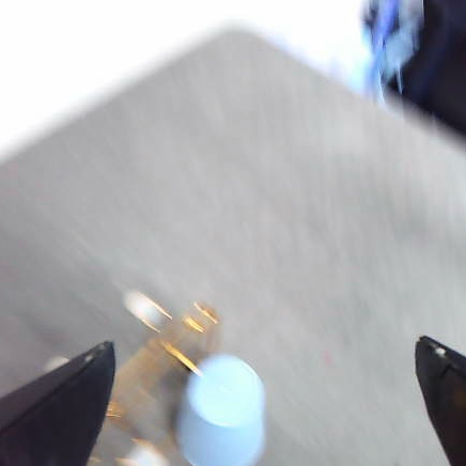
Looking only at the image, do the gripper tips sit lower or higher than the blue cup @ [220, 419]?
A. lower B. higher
B.
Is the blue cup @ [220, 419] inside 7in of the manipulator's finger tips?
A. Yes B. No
B.
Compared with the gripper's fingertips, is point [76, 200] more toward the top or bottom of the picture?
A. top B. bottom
A.
